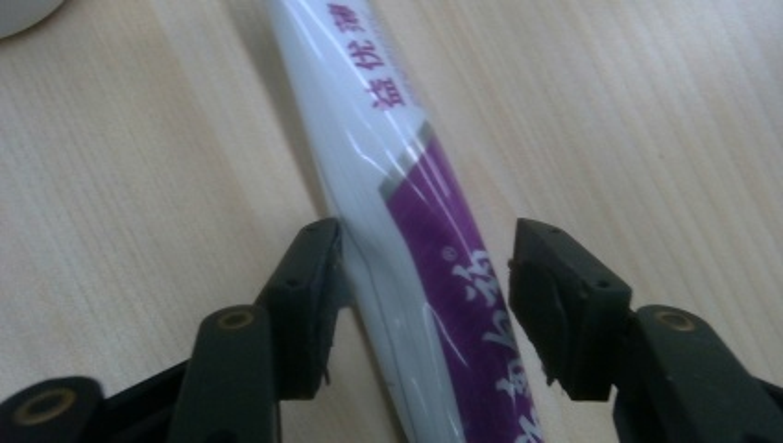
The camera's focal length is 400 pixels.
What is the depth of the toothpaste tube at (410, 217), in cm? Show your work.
Physical span ≈ 3.3 cm
Endpoints: (345, 240), (464, 199)
Apparent span = √((464 − 345)² + (240 − 199)²) = 126 px
Depth = focal length × physical span ÷ apparent span = 400 × 3.3 ÷ 126 = 10.5 cm
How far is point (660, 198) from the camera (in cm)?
14.6
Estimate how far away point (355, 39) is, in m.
0.106
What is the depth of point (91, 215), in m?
0.110
